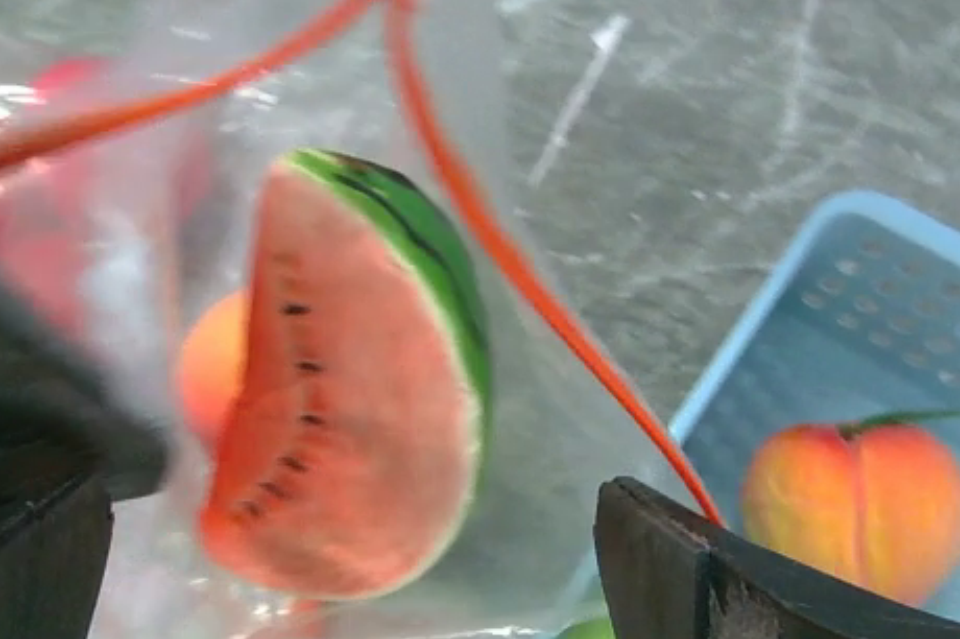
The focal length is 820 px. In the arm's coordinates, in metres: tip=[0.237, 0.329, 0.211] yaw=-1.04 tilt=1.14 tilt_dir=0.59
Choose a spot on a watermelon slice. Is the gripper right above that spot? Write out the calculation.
Watermelon slice: pixel (355, 429)
Spot straight below the gripper: (398, 516)
Offset right in the picture ~ -0.009 m
Offset up in the picture ~ 0.020 m
Picture right, in the arm's axes = (cos(yaw), sin(yaw)) = (cos(-1.04), sin(-1.04)) = (0.506, -0.862)
Picture up, in the arm's axes = (-sin(yaw), cos(yaw)) = (0.862, 0.506)
Move = offset right * picture right + offset up * picture up = -0.009 * (0.506, -0.862) + 0.020 * (0.862, 0.506) = (0.013, 0.018) m
Target = tip + move = (0.237, 0.329) + (0.013, 0.018) = (0.250, 0.347) m
Distance to move = sqrt(0.013**2 + 0.018**2) = 0.022 m
Lined up (within 0.02 m)? 0.022 >= 0.02, so no
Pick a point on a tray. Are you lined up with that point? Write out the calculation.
Tray: pixel (883, 314)
Spot straight below the gripper: (398, 516)
Offset right in the picture ~ 0.172 m
Offset up in the picture ~ 0.085 m
Picture right, in the arm's axes = (cos(yaw), sin(yaw)) = (cos(-1.04), sin(-1.04)) = (0.506, -0.862)
Picture up, in the arm's axes = (-sin(yaw), cos(yaw)) = (0.862, 0.506)
Move = offset right * picture right + offset up * picture up = 0.172 * (0.506, -0.862) + 0.085 * (0.862, 0.506) = (0.160, -0.105) m
Target = tip + move = (0.237, 0.329) + (0.160, -0.105) = (0.397, 0.224) m
Distance to move = sqrt(0.160**2 + (-0.105)**2) = 0.191 m
Lined up (within 0.02 m)? 0.191 >= 0.02, so no
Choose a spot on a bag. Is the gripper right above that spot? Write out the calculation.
Bag: pixel (234, 178)
Spot straight below the gripper: (398, 516)
Offset right in the picture ~ -0.095 m
Offset up in the picture ~ 0.176 m
Picture right, in the arm's axes = (cos(yaw), sin(yaw)) = (cos(-1.04), sin(-1.04)) = (0.506, -0.862)
Picture up, in the arm's axes = (-sin(yaw), cos(yaw)) = (0.862, 0.506)
Move = offset right * picture right + offset up * picture up = -0.095 * (0.506, -0.862) + 0.176 * (0.862, 0.506) = (0.104, 0.171) m
Target = tip + move = (0.237, 0.329) + (0.104, 0.171) = (0.341, 0.500) m
Distance to move = sqrt(0.104**2 + 0.171**2) = 0.200 m
Lined up (within 0.02 m)? 0.200 >= 0.02, so no
